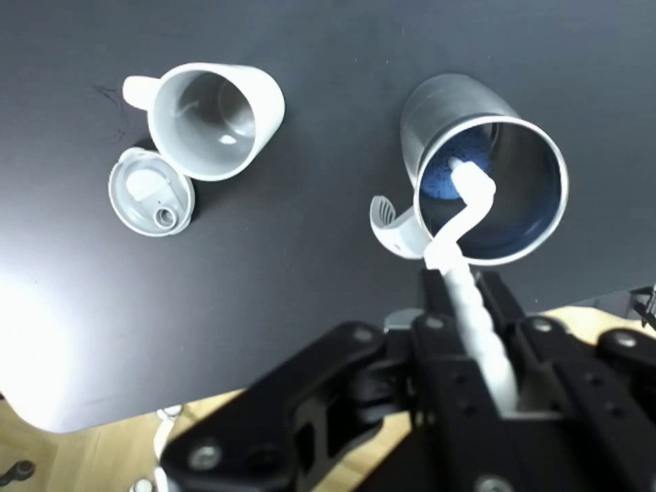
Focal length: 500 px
From where the picture was taken, the spot at [618, 127] is about 18.4 inches away.
The spot at [278, 50] is at a depth of 18.9 inches.
Going straight from the spot at [278, 50] to the spot at [137, 277] covers 11.9 inches.
In this image, the depth of the spot at [11, 456] is roughly 72.0 inches.
The spot at [616, 194] is at a depth of 19.4 inches.
Measured from the camera, the spot at [516, 35] is 17.7 inches away.
